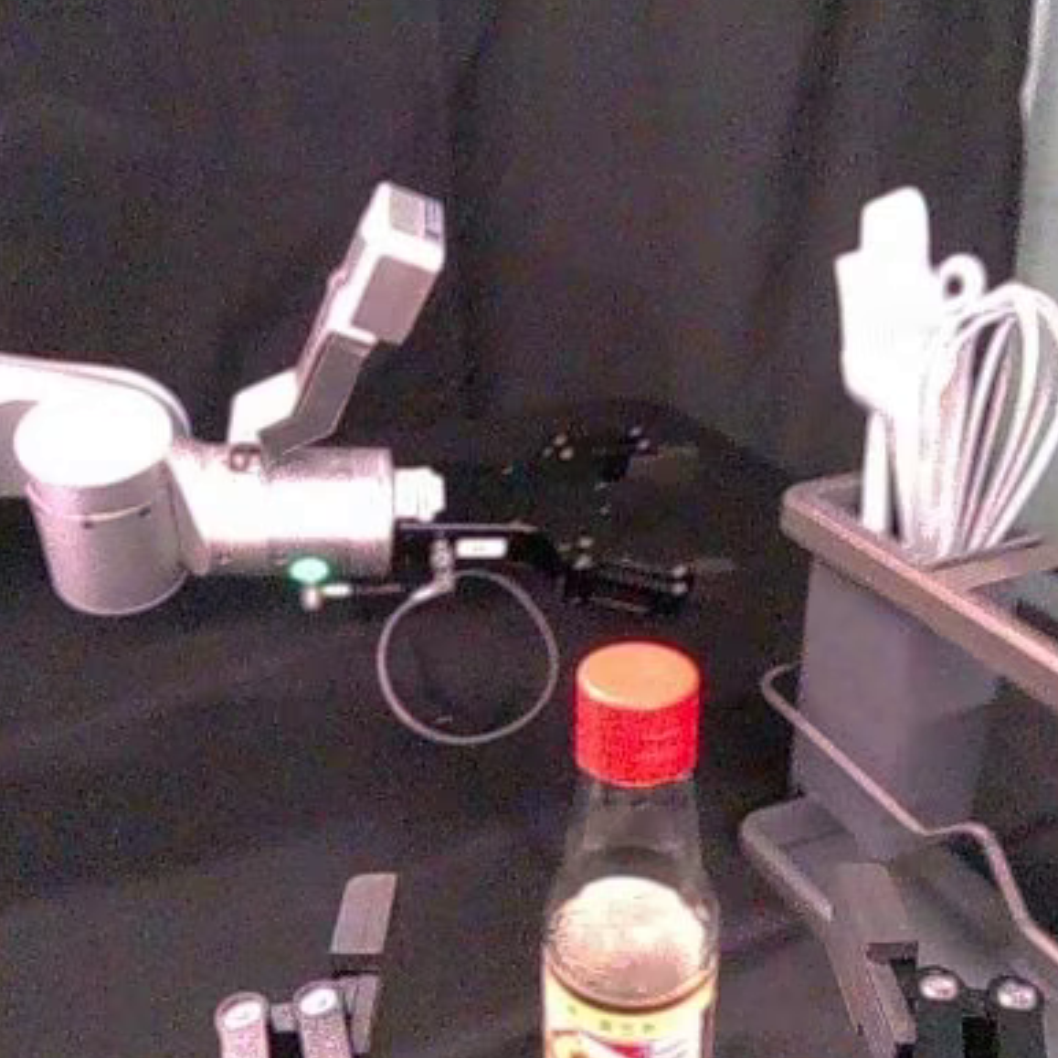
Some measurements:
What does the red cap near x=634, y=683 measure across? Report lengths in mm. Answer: Just about 29 mm.
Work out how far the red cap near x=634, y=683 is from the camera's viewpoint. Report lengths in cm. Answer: Close to 25.6 cm.
